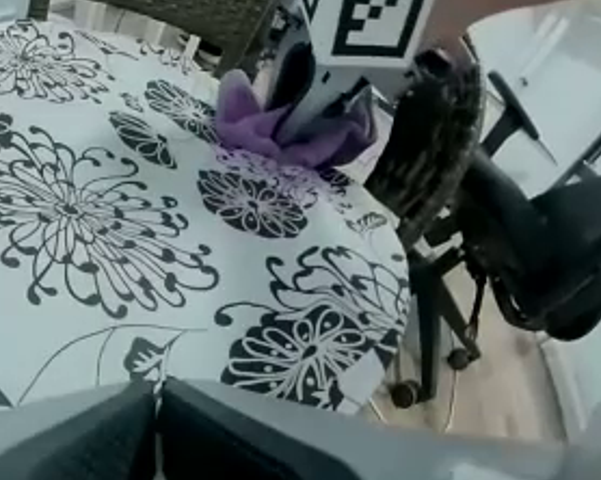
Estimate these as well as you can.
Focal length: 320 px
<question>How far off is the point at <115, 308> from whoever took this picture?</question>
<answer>4.1 in</answer>
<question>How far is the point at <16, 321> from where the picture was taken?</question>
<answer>2.9 in</answer>
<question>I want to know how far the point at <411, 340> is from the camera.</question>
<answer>39.2 in</answer>
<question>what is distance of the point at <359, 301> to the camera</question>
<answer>6.8 in</answer>
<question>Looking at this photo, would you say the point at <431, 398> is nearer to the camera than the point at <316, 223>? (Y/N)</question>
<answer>N</answer>
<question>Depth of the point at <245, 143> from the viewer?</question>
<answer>11.7 in</answer>
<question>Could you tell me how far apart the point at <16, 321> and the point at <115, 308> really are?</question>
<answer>1.5 in</answer>
